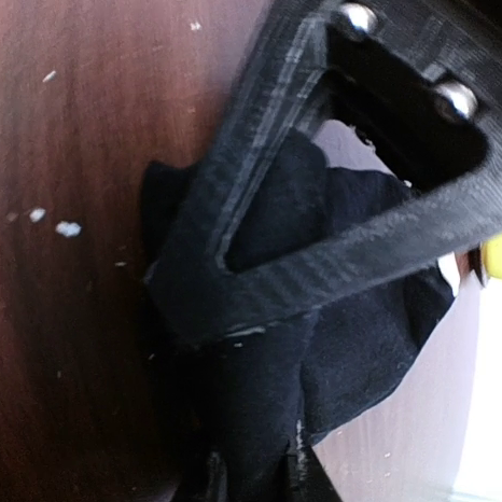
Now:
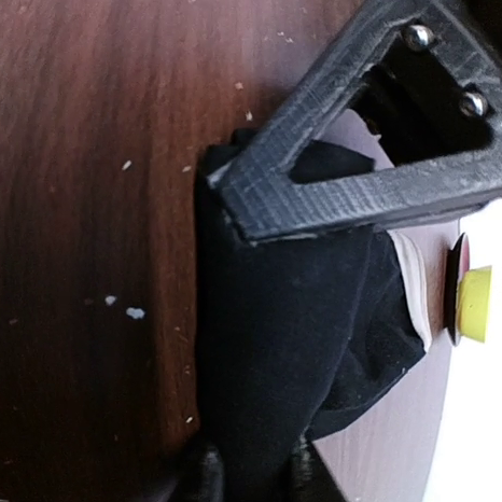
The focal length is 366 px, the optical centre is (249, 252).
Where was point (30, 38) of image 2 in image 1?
out of view
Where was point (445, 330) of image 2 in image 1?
[472, 273]
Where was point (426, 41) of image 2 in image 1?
moved
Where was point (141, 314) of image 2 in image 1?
[76, 230]
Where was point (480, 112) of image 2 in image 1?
moved
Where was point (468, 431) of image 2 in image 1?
out of view
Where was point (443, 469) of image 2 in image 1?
[480, 419]
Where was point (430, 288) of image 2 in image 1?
hidden
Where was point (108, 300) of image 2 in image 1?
[35, 214]
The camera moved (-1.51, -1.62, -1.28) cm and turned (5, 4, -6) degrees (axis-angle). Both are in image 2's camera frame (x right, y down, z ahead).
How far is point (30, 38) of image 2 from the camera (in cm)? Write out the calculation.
Match in image 1: out of view, so can't triangulate
Estimated depth ~ 5.3 cm
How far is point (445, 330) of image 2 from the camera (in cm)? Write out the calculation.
Match in image 1: (472, 273)
Lens distortion: too large to triangulate
Estimated depth ~ 43.2 cm
